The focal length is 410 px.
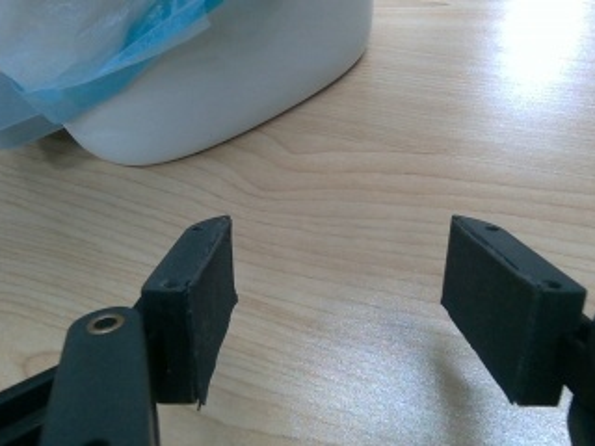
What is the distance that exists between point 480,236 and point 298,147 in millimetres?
114

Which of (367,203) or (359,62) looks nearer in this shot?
(367,203)

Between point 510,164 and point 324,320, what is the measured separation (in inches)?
3.92

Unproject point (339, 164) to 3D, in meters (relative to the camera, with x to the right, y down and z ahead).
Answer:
(0.018, -0.025, 0.174)

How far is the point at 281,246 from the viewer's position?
0.494ft

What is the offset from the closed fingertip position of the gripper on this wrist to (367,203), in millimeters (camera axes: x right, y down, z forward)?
(17, -14, 46)

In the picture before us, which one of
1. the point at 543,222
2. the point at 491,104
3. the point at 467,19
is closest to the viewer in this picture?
the point at 543,222

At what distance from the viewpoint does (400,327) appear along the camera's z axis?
0.123 m

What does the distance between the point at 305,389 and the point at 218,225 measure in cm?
5.5

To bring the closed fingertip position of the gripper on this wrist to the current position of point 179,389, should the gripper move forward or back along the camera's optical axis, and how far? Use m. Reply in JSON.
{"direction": "back", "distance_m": 0.041}

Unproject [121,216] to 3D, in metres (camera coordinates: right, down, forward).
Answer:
(-0.075, -0.003, 0.174)

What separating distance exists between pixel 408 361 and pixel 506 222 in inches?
2.56

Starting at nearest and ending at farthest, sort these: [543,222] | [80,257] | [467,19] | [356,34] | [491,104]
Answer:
[543,222]
[80,257]
[491,104]
[356,34]
[467,19]

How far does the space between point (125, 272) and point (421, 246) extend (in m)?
0.109

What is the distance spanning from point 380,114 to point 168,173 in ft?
0.340

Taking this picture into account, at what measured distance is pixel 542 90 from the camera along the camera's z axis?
0.614ft

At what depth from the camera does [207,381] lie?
0.076 meters

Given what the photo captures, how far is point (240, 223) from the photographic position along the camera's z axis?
0.161 metres

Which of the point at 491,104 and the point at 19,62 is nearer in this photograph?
the point at 19,62

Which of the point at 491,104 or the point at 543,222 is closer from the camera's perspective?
the point at 543,222

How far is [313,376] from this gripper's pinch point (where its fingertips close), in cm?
3.9

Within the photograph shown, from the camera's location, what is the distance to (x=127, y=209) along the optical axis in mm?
176

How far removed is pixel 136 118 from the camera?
0.545 feet

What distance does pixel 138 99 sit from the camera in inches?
6.28

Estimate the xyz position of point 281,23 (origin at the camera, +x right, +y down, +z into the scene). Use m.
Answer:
(-0.007, -0.084, 0.169)

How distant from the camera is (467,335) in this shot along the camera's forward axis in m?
0.092

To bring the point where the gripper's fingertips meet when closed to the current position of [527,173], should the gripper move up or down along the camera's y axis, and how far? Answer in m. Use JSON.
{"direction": "up", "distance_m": 0.026}
